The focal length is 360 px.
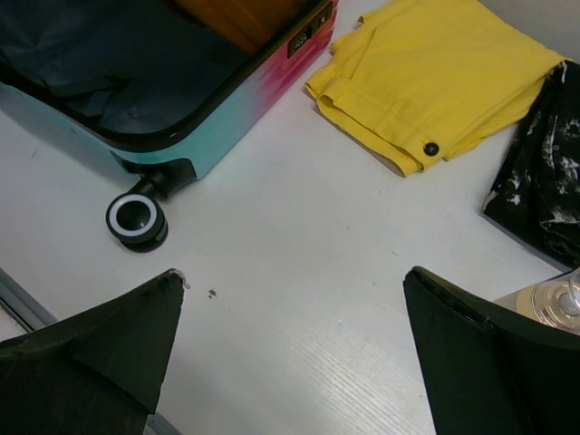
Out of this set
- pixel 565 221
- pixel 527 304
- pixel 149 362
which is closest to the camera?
pixel 149 362

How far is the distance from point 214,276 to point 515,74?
47.8cm

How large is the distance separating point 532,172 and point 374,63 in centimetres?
24.3

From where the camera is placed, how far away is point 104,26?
0.51 m

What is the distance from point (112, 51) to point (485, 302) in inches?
22.03

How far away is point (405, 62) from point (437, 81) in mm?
50

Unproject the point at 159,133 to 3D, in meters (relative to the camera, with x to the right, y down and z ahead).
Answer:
(-0.122, -0.078, 0.320)

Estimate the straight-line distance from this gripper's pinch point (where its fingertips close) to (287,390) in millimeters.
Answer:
234

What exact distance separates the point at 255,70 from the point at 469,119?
0.28m

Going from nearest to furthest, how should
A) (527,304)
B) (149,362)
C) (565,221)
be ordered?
(149,362)
(527,304)
(565,221)

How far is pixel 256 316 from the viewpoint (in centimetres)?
36.5

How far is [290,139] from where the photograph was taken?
46.1 cm

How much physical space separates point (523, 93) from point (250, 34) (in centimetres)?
37.5

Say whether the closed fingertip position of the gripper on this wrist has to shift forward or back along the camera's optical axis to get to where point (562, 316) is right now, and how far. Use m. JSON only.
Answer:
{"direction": "forward", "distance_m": 0.096}

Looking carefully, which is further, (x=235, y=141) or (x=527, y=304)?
(x=235, y=141)

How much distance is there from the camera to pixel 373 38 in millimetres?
501

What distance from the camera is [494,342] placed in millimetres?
81

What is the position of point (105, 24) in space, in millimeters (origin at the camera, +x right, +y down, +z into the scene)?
(-276, -286, 514)

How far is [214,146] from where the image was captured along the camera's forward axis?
0.40 meters

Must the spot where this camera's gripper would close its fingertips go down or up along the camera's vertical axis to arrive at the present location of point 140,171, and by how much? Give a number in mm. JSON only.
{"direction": "up", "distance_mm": 76}

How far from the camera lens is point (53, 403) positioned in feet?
0.23

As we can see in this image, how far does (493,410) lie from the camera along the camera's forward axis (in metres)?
0.08

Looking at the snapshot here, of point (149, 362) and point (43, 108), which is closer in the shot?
point (149, 362)

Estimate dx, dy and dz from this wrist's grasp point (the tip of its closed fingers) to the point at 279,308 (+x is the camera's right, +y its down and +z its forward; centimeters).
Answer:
(-1.3, 6.9, 22.1)

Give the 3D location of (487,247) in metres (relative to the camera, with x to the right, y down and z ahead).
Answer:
(0.220, 0.032, 0.405)

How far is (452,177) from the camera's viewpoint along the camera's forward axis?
444mm
